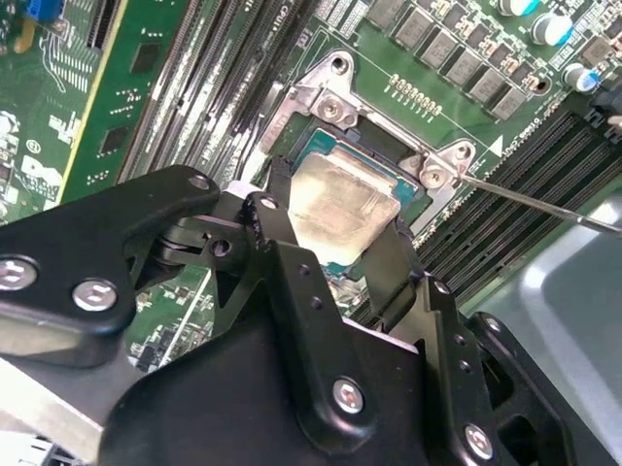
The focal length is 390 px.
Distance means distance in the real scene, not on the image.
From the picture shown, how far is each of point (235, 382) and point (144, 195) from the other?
50 millimetres

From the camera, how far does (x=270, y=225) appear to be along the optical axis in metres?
0.10

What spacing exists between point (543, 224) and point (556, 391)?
0.08 m

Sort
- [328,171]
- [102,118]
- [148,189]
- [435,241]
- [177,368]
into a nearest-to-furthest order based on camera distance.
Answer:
[177,368] < [148,189] < [102,118] < [328,171] < [435,241]

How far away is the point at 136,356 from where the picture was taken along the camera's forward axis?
0.705 ft

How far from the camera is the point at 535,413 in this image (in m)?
0.09

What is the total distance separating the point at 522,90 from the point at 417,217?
5.8cm

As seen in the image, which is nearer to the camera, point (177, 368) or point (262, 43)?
point (177, 368)

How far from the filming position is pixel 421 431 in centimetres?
7.1

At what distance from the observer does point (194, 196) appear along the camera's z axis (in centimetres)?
9.8

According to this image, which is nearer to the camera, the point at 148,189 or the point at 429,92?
the point at 148,189

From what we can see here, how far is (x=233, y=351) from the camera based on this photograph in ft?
0.22

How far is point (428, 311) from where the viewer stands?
0.342 feet

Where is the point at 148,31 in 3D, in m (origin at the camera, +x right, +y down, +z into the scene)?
(-0.044, -0.055, 0.105)

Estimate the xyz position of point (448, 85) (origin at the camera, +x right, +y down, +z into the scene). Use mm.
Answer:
(47, -49, 130)

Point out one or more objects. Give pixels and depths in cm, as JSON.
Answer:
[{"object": "cpu", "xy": [343, 199], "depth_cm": 14.2}]

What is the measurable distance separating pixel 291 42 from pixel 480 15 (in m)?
0.06

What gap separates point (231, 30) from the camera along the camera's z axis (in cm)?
12.1
